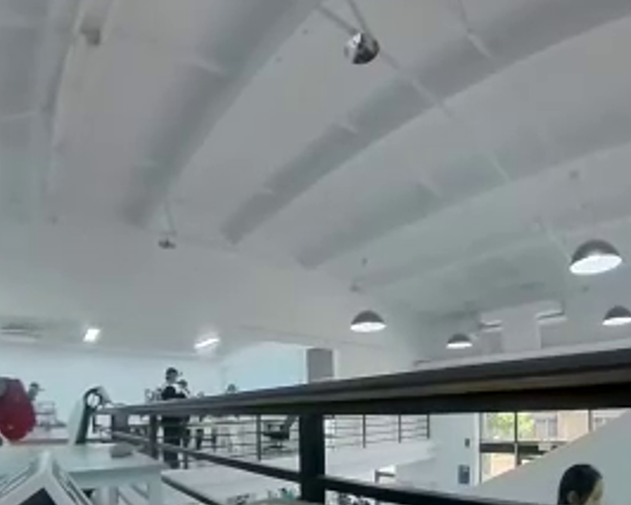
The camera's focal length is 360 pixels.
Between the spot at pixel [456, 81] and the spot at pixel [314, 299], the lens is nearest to the spot at pixel [456, 81].
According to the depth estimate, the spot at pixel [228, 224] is 16.9 feet from the camera.
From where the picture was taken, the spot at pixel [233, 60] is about 9.9 feet away.
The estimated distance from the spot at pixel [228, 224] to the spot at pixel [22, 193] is 8.7 feet.
